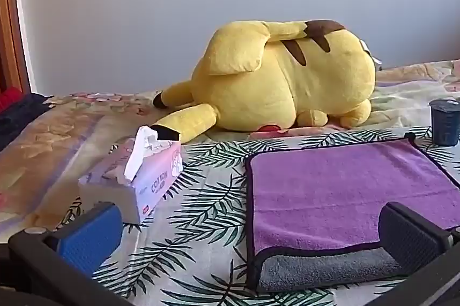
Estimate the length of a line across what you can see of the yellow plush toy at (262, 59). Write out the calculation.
True size ≈ 20.8 cm
Endpoints: (259, 21), (268, 125)
Size in the image = √((268 − 259)² + (125 − 21)²) = 104 px
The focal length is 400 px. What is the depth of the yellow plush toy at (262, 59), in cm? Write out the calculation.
Depth = focal length × true size ÷ size in the image = 400 × 20.8 ÷ 104 = 80.0 cm
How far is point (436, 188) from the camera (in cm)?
47.6
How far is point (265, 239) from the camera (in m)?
0.406
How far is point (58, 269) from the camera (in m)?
0.074
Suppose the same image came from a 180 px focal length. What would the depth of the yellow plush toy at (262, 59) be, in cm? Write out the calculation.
Depth = focal length × true size ÷ size in the image = 180 × 20.8 ÷ 104 = 36.0 cm
